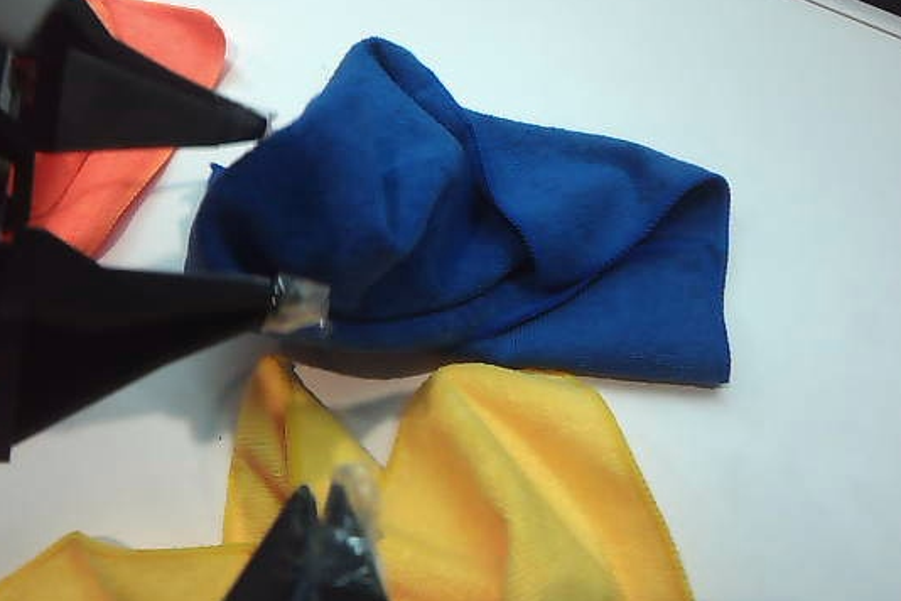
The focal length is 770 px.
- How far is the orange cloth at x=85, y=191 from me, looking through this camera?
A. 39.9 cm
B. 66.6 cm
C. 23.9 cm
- A
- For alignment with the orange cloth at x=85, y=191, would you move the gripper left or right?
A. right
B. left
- B
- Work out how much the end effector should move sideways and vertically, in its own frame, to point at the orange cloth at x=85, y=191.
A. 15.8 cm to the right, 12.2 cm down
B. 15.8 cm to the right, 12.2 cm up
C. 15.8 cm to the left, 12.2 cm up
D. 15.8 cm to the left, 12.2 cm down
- D
